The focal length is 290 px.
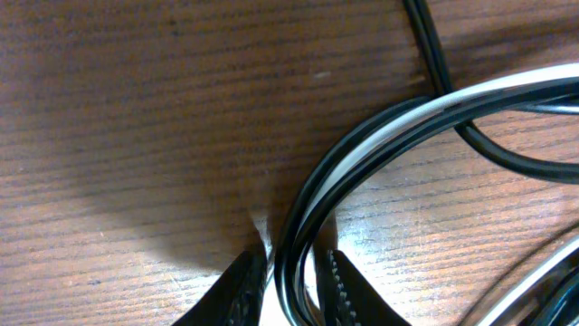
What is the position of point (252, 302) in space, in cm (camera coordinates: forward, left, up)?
(8.5, 1.1, -4.1)

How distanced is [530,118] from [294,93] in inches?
2.77

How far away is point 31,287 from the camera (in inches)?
3.57

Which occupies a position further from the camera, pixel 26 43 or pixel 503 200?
pixel 503 200

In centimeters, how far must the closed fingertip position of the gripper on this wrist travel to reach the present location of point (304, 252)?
0.9

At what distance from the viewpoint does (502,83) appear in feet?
0.26

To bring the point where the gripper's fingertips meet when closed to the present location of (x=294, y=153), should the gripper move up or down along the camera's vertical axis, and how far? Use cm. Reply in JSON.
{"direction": "up", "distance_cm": 3.7}

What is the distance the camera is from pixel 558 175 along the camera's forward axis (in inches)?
3.56

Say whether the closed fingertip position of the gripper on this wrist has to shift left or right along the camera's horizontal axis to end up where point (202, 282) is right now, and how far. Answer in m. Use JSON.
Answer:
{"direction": "left", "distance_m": 0.028}

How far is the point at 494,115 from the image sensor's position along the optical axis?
0.276ft

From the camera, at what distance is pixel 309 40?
2.88 inches

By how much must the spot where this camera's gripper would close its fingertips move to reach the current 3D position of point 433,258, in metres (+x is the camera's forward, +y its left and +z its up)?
(0.006, -0.050, 0.001)

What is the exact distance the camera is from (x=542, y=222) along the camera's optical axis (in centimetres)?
10.0

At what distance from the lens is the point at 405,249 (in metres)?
0.10

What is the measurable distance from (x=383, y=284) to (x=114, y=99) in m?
0.10

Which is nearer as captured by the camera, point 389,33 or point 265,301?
point 389,33

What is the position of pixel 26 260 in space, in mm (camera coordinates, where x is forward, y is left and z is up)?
(87, 79, -29)

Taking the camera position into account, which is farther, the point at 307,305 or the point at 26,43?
the point at 307,305

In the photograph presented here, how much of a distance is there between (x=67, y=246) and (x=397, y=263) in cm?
10.5

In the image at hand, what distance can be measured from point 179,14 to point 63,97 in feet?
0.12

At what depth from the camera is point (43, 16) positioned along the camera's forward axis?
66 millimetres

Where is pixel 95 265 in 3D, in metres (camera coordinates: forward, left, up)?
(0.090, 0.061, -0.032)

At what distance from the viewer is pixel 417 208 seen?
93 mm

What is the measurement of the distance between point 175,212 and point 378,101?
66mm

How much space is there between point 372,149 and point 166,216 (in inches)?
2.47
